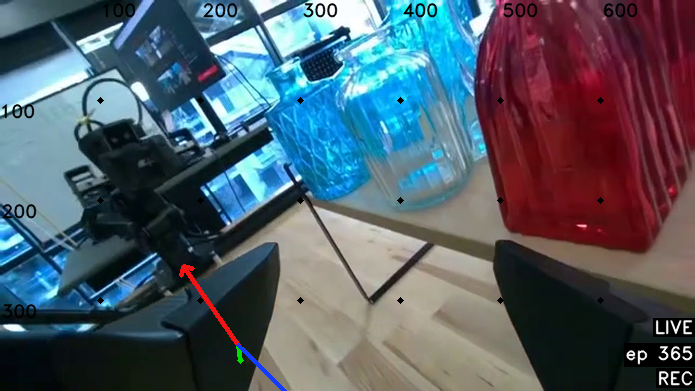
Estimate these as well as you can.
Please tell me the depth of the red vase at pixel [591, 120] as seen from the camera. about 10.8 cm
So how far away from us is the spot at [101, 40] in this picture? about 297.0 cm
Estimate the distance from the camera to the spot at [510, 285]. about 9.6 cm
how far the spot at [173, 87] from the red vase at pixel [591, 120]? about 144.9 cm
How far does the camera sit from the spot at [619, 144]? about 10.6 cm
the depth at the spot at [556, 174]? about 12.3 cm
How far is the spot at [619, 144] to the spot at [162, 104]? about 158.4 cm
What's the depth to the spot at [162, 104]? about 139.8 cm
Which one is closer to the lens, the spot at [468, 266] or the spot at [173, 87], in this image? the spot at [468, 266]
